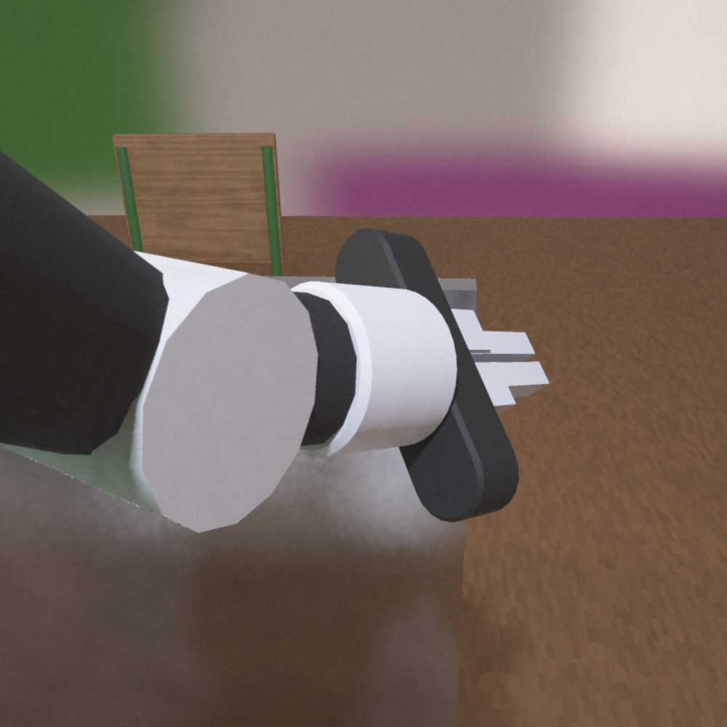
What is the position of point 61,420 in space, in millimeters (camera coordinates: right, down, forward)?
(-71, 13, 168)

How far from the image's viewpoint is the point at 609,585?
1.53 m

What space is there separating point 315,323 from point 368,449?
0.07 metres

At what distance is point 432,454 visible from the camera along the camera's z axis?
314 millimetres

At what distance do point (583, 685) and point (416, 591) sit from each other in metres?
0.98

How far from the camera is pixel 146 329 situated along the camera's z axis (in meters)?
0.18

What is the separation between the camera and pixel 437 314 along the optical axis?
304 millimetres

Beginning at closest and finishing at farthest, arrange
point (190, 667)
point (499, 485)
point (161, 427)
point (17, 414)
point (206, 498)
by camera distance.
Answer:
point (17, 414), point (161, 427), point (206, 498), point (499, 485), point (190, 667)

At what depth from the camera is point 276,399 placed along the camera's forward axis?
0.23 meters

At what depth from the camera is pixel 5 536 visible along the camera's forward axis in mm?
516

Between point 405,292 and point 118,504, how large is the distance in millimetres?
290

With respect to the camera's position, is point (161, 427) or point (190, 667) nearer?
point (161, 427)

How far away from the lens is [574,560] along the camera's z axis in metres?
1.61

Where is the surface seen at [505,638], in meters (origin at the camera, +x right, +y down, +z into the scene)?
(0.279, 0.540, 1.409)

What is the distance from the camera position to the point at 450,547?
0.48m

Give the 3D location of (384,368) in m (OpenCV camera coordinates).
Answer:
(0.008, 0.002, 0.270)

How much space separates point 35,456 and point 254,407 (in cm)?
7.0

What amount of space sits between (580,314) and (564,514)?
1350 mm

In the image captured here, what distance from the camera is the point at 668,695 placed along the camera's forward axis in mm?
1284

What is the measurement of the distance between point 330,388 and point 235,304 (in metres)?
0.06

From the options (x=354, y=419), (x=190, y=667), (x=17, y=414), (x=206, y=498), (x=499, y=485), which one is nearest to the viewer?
(x=17, y=414)

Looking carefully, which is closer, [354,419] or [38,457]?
[38,457]
